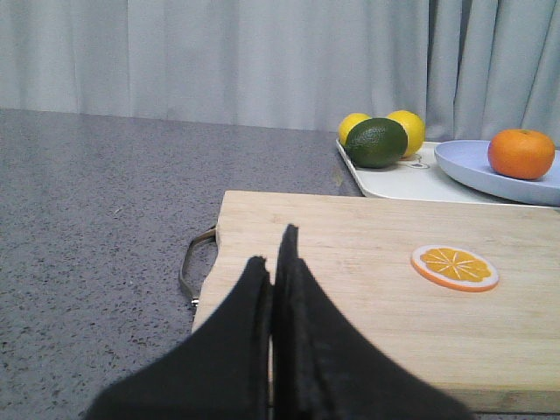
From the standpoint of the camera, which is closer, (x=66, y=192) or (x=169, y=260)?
(x=169, y=260)

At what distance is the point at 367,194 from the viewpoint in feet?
1.479

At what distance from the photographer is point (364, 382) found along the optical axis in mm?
62

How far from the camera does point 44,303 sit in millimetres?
257

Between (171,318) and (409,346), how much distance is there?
0.439 feet

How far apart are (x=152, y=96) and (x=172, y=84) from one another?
4.1 cm

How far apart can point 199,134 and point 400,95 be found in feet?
1.165

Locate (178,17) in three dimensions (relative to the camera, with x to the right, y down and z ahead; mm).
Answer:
(-162, -276, 686)

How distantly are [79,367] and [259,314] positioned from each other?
16.8 cm

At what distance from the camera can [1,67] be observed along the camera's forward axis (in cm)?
70.4

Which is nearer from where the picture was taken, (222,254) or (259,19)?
(222,254)

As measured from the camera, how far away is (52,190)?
42.3cm

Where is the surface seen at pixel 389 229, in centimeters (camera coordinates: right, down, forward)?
(9.0, 3.2, 35.5)

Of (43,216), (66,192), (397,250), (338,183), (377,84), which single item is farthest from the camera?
(377,84)

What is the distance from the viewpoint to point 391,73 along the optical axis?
0.743m

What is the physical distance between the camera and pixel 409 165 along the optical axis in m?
0.590

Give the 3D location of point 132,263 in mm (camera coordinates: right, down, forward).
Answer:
(-105, 52, 305)

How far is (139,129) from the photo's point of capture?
68.4 cm

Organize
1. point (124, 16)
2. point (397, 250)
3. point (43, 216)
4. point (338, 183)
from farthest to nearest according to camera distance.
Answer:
point (124, 16) → point (338, 183) → point (43, 216) → point (397, 250)

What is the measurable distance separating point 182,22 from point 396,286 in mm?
578

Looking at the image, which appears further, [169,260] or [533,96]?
[533,96]

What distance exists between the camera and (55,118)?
2.313ft

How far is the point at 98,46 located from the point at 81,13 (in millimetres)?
52
